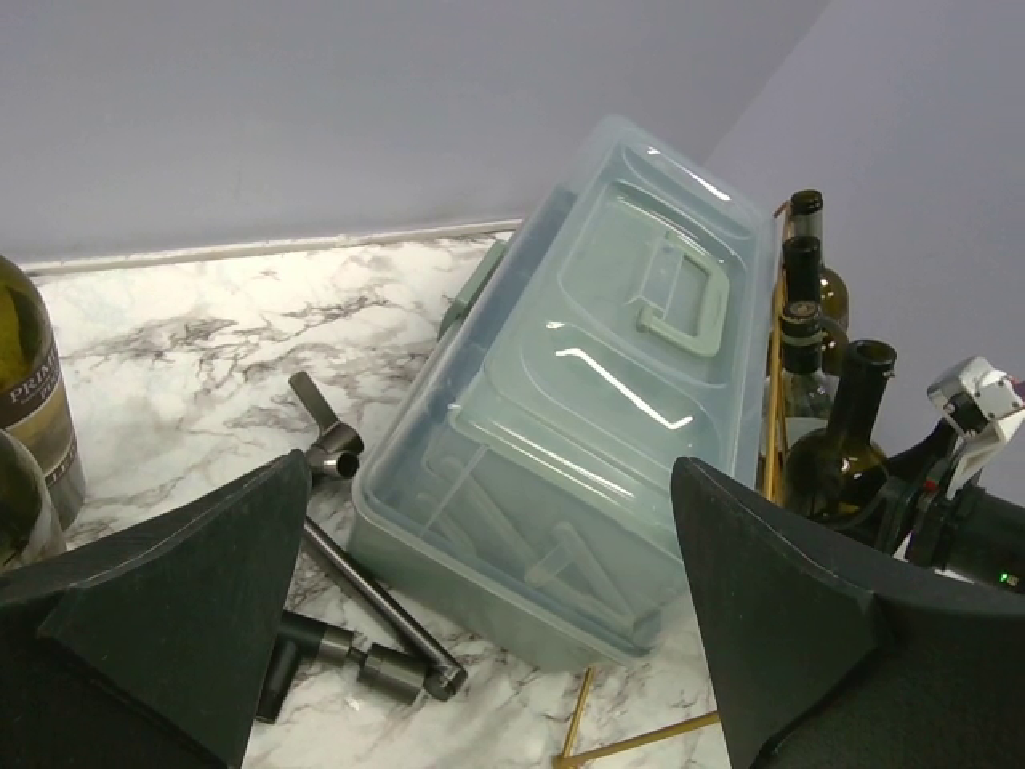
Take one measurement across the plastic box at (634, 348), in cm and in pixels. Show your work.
Actual span ≈ 42.4 cm
Edges: (470, 628), (728, 190)
Span in the image = √((728 - 470)² + (628 - 190)²) = 508 px
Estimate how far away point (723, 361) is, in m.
0.41
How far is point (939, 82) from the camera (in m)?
0.69
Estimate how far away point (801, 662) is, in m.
0.08
